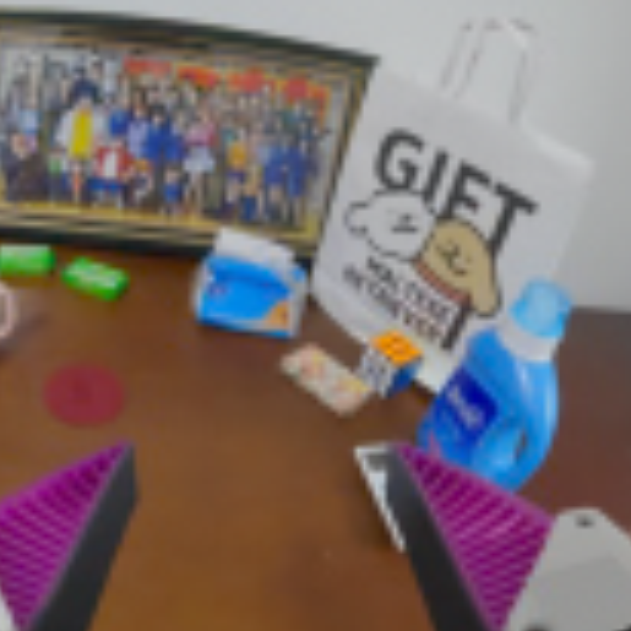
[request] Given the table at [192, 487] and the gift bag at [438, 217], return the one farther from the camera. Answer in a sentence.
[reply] For the table at [192, 487] versus the gift bag at [438, 217], the deeper object is the gift bag.
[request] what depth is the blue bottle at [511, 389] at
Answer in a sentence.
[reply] The depth of the blue bottle at [511, 389] is 48.2 centimeters.
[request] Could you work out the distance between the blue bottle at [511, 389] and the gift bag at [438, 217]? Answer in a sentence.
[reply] A string stretched from the blue bottle at [511, 389] to the gift bag at [438, 217] would measure 24.0 centimeters.
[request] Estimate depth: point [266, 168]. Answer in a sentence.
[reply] The image puts point [266, 168] at a depth of 78.8 centimeters.
